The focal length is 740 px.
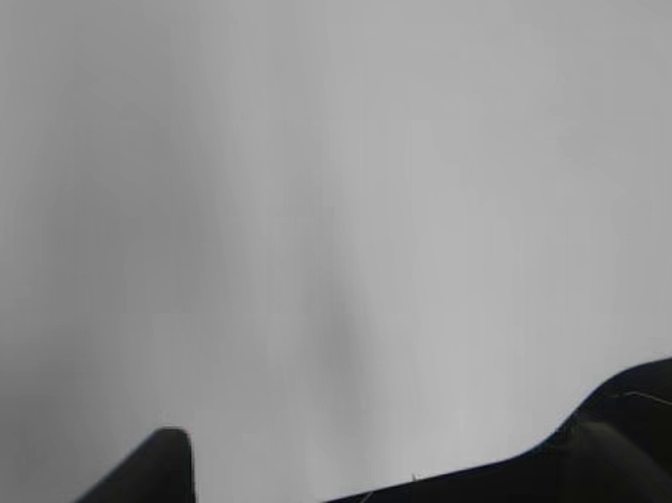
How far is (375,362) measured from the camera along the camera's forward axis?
0.938 feet

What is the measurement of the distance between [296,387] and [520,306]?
9.4 centimetres

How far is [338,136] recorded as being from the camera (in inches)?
11.69

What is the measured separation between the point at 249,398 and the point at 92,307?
6.8 centimetres

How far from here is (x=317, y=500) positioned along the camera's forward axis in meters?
0.277

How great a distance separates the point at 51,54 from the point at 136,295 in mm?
100

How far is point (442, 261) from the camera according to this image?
292mm

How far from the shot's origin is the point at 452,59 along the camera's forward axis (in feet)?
0.994

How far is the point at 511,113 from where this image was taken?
0.301m

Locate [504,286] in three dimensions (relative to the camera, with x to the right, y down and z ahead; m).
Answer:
(0.067, 0.014, 0.292)

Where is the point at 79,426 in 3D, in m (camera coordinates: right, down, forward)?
(-0.095, 0.065, 0.278)

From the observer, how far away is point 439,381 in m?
0.286

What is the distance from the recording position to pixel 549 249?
29.4cm

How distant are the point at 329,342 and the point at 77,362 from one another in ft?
0.308

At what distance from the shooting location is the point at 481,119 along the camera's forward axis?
0.300 meters

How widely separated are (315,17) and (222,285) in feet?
0.376

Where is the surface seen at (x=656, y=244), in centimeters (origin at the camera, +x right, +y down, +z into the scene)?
(12.9, -0.3, 29.6)
